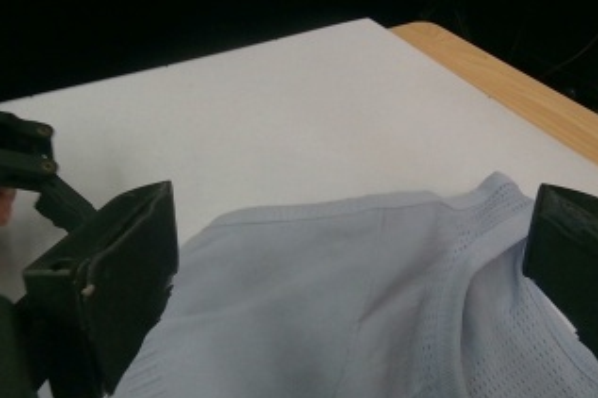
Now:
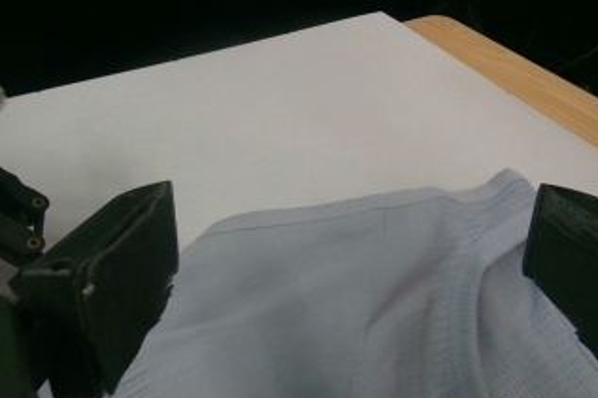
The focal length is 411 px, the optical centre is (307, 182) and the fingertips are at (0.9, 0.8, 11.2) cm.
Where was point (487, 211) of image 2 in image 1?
[477, 217]
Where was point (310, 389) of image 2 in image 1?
[304, 375]
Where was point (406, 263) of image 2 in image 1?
[397, 264]
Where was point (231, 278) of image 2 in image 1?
[233, 270]
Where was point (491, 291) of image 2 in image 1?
[477, 292]
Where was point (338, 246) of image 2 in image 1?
[332, 244]
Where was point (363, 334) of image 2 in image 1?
[356, 327]
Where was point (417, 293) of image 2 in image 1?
[410, 291]
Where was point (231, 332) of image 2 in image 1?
[234, 321]
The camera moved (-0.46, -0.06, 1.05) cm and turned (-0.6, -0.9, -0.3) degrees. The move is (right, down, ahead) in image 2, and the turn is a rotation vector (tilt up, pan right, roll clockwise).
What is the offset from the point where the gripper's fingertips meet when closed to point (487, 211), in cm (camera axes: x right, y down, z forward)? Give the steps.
Match in image 1: (477, 217)
Lens distortion: small
Without the rotation = (477, 217) rotated by (0.6, 0.9, 0.3) degrees = (484, 214)
Parallax in x = 484 − 487 = -3 px, too small to triangulate
Depth by eye ≈ 22.7 cm
Right of the camera = (x − centre x) × depth ÷ focal length = (487 − 307) × 22.7 ÷ 411 = 9.9 cm
Down from the camera = (y − centre y) × depth ÷ focal length = (211 − 182) × 22.7 ÷ 411 = 1.6 cm
Offset = (right, down, depth) − fingertips = (9.9, 1.6, 22.7) − (0.9, 0.8, 11.2) = (9.0, 0.8, 11.5) cm
Between the fingers? no
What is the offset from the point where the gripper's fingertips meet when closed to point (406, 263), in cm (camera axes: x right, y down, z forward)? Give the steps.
Match in image 1: (397, 264)
Lens distortion: small
Without the rotation = (397, 264) rotated by (0.6, 0.9, 0.3) degrees = (403, 260)
Parallax in x = 403 − 406 = -3 px, too small to triangulate
Depth by eye ≈ 18.7 cm
Right of the camera = (x − centre x) × depth ÷ focal length = (406 − 307) × 18.7 ÷ 411 = 4.5 cm
Down from the camera = (y − centre y) × depth ÷ focal length = (263 − 182) × 18.7 ÷ 411 = 3.7 cm
Offset = (right, down, depth) − fingertips = (4.5, 3.7, 18.7) − (0.9, 0.8, 11.2) = (3.6, 2.9, 7.5) cm
Between the fingers? no
